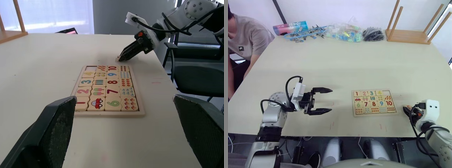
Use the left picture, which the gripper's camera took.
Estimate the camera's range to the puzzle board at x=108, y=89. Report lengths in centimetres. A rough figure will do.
29 centimetres
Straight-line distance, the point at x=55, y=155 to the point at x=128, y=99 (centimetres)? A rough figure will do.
20 centimetres
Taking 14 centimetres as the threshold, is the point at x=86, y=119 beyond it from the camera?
yes
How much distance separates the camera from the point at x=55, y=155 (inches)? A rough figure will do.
3 inches
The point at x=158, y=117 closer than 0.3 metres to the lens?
yes
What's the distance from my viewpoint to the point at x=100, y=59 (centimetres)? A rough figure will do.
44 centimetres
